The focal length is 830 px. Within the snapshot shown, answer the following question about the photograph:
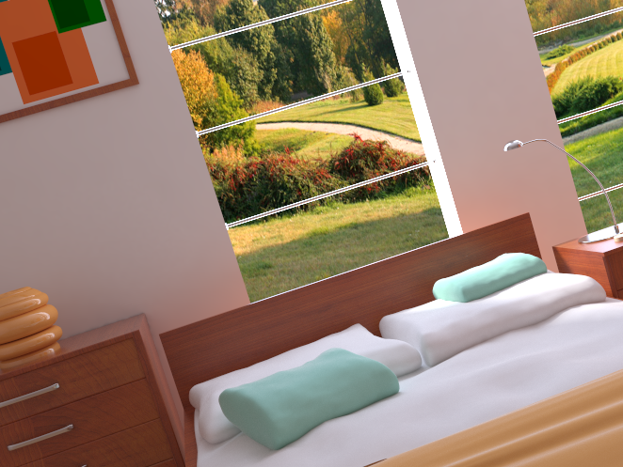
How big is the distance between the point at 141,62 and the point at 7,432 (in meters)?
1.39

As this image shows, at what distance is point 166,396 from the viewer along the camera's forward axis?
2918mm

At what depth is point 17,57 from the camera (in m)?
3.04

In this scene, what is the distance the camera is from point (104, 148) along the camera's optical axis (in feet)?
10.2

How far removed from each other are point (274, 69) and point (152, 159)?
7.57 ft

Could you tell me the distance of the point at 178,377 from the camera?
293cm

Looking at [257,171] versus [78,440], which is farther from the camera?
[257,171]

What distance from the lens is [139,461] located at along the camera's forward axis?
2.76 meters

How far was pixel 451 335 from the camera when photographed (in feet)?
8.11

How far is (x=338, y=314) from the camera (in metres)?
3.01

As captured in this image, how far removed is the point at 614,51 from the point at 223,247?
3277 millimetres

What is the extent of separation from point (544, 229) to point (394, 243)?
2082 mm

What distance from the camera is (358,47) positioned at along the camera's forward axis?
5.33 m

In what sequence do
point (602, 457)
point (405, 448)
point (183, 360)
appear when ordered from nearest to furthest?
point (602, 457), point (405, 448), point (183, 360)

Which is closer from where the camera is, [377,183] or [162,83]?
[162,83]

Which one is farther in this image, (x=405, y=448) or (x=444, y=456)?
(x=405, y=448)

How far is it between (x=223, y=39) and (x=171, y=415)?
297 cm

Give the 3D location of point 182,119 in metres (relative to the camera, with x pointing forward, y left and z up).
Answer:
(3.14, 0.48, 0.43)

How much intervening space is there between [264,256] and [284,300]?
234 centimetres

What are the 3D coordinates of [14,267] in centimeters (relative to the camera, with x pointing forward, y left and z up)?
(307, 109, -12)

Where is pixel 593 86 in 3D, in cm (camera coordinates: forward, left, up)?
(530, -179, 93)

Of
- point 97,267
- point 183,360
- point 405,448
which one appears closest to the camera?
point 405,448

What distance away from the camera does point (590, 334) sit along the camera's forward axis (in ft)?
7.56
